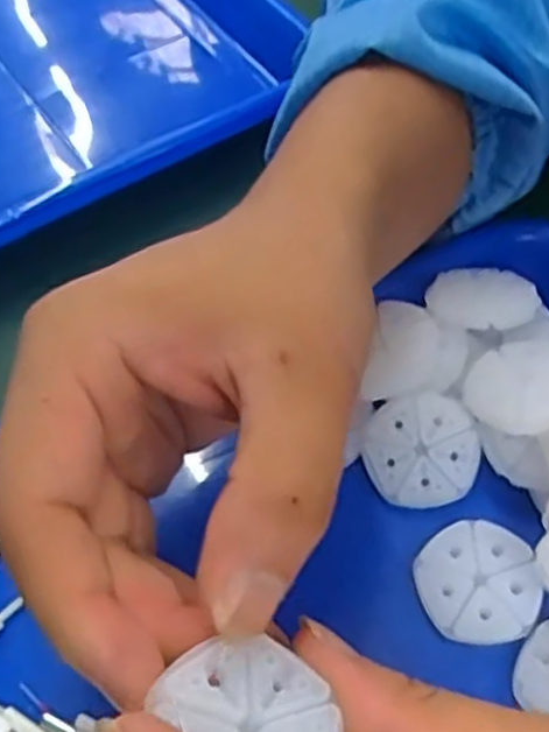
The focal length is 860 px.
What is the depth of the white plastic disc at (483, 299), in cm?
30.7
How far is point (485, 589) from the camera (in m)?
0.265
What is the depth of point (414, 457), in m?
0.287
